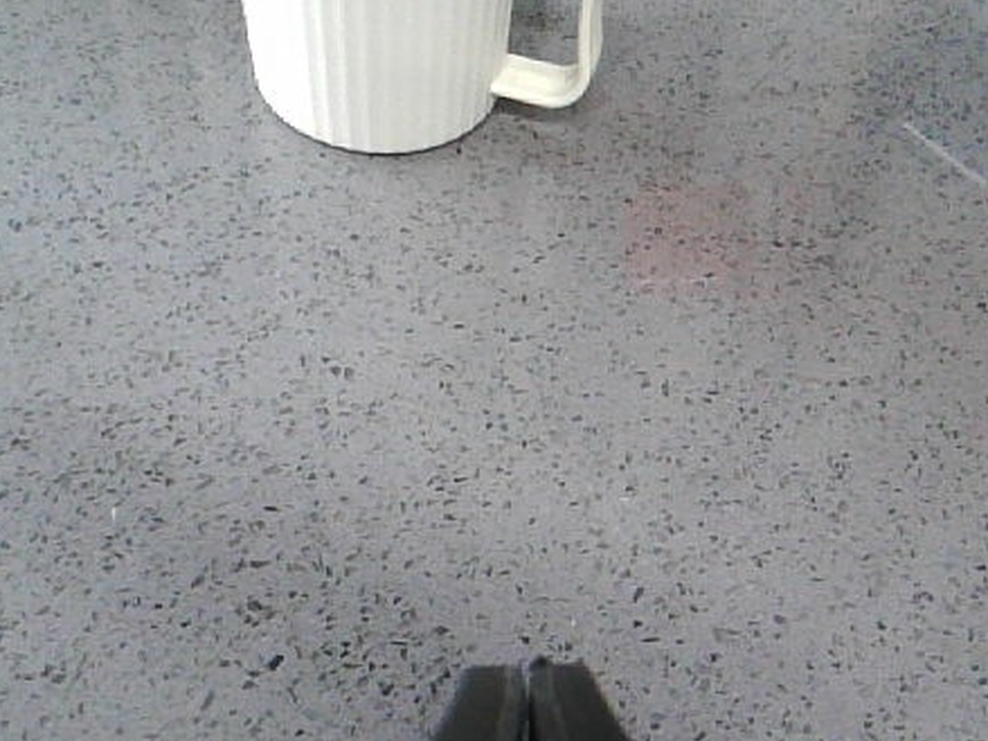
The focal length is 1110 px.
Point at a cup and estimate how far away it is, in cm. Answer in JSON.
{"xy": [376, 55], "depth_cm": 29.8}
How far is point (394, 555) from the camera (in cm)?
25.1
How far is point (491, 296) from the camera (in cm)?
30.0
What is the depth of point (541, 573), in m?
0.252
